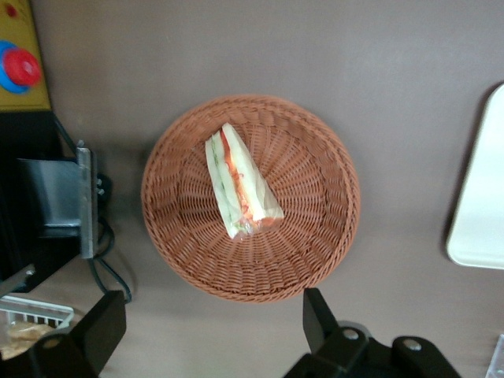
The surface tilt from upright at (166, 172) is 27°.
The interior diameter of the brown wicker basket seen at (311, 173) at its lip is 27 cm.
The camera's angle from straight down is 17°.
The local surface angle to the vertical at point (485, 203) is 89°.
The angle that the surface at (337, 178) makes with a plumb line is 25°.
